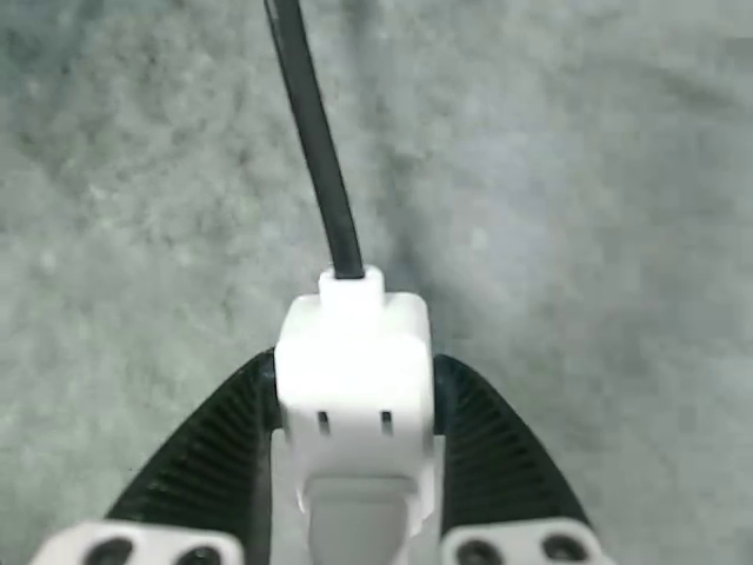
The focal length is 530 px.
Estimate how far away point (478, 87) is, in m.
0.104
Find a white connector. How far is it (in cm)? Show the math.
Pixel: (354, 371)
Opposite edges: (280, 404), (433, 399)
Size in the image = sqrt((433 - 280)^2 + (404 - 399)^2) = 153 px
True size: about 3.0 cm
Depth = focal length * true size / size in the image = 530 * 3.0 / 153 = 10.4 cm
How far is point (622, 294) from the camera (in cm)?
12.5
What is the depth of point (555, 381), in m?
0.139
